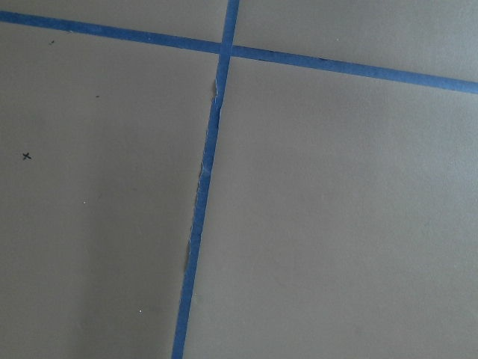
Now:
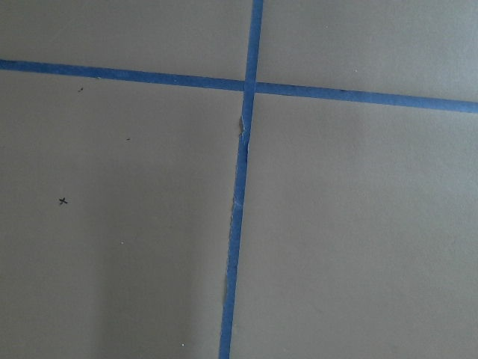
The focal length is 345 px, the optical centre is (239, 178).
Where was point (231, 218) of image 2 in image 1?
[198, 185]
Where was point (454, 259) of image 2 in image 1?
[426, 241]
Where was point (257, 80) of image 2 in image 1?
[234, 43]
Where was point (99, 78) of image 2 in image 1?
[71, 31]
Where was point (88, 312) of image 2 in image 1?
[46, 271]
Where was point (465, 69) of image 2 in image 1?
[452, 44]
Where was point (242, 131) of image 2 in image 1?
[215, 95]
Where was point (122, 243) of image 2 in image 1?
[84, 203]
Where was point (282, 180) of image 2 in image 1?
[253, 149]
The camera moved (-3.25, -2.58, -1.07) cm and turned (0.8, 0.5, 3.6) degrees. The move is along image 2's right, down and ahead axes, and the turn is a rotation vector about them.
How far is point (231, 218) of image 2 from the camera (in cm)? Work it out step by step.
In image 1: (198, 185)
Lens distortion: small
Without the rotation = (198, 185) rotated by (-0.8, -0.5, -3.6) degrees = (196, 192)
Parallax in x = 196 − 231 = -35 px
Pixels from centre = 196 − 239 = -43 px
Depth = (focal length × move right − pixels from centre × move ahead) ÷ parallax = (345 × (-3.25) − (-43) × (-1.07)) ÷ (-35) = (-1121.25 − 46.01) ÷ (-35) = -1167.26 ÷ (-35) = 33.4 cm
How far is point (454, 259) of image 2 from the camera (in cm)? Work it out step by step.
In image 1: (426, 241)
Lens distortion: small
Without the rotation = (426, 241) rotated by (-0.8, -0.5, -3.6) degrees = (426, 234)
Parallax in x = 426 − 454 = -28 px
Pixels from centre = 426 − 239 = 187 px
Depth = (focal length × move right − pixels from centre × move ahead) ÷ parallax = (345 × (-3.25) − 187 × (-1.07)) ÷ (-28) = (-1121.25 − (-200.09)) ÷ (-28) = -921.16 ÷ (-28) = 32.9 cm
